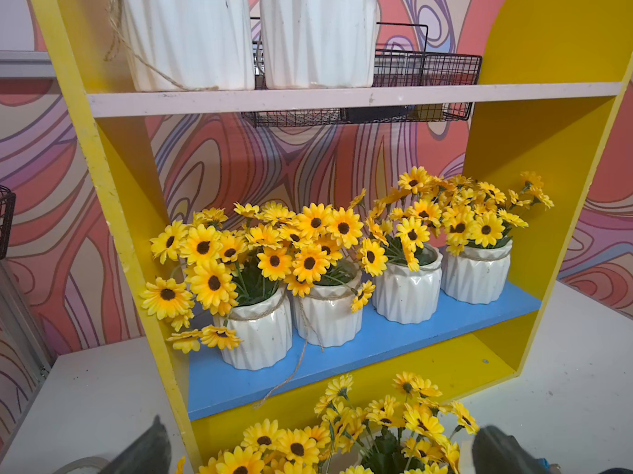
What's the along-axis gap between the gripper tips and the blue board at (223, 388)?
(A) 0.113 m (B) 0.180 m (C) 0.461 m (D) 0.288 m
B
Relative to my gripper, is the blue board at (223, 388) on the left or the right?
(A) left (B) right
A
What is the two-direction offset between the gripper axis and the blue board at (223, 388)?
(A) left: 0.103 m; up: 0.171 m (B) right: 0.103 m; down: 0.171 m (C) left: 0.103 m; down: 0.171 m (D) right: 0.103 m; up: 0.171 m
C
